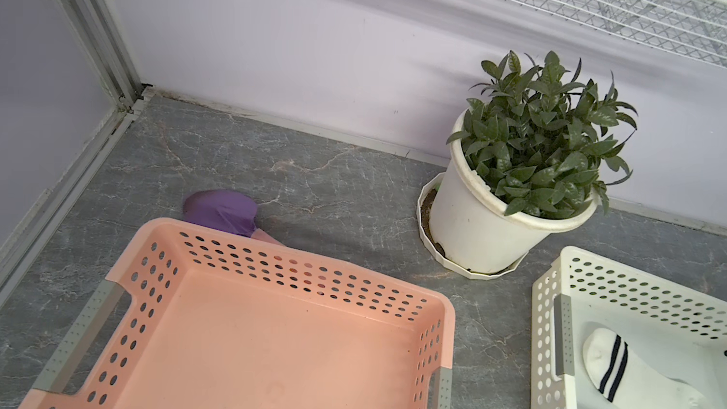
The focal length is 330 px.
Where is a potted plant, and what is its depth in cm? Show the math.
Position in the image: (531, 142)
Edge pixels: (452, 133), (607, 202)
Apparent size = √((607 − 452)² + (202 − 133)²) = 170 px
Real size ≈ 16.7 cm
Distance from the camera = focal length × real size ÷ apparent size = 330 × 16.7 ÷ 170 = 32.4 cm
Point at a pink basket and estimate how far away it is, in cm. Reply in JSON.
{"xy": [270, 333], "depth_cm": 34.8}
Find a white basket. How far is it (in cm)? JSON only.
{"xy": [705, 342], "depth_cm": 43.5}
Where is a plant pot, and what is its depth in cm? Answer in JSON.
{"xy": [483, 239], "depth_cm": 36.4}
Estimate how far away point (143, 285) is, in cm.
30.1
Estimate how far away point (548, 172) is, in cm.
29.8
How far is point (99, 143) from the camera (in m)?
0.443
